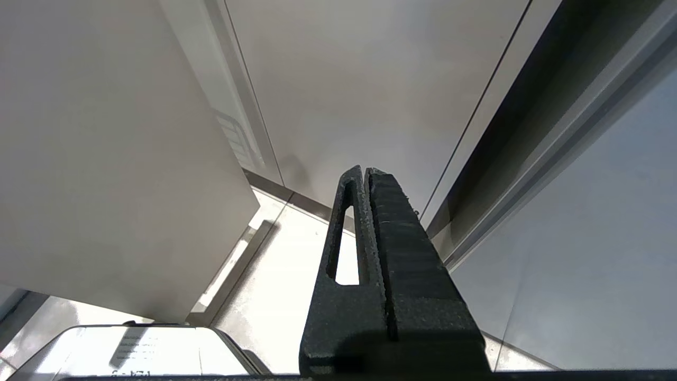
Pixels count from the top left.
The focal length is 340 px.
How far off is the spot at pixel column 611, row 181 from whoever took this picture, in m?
It's about 0.256m away.
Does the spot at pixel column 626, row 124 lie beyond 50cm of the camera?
no
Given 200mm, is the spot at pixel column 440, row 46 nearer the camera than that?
no
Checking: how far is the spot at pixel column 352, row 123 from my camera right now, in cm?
The depth is 50.5cm.
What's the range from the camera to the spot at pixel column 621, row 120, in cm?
Somewhere near 21.6cm.
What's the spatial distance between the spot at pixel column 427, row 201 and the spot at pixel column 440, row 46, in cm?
That's roughly 28.7cm.
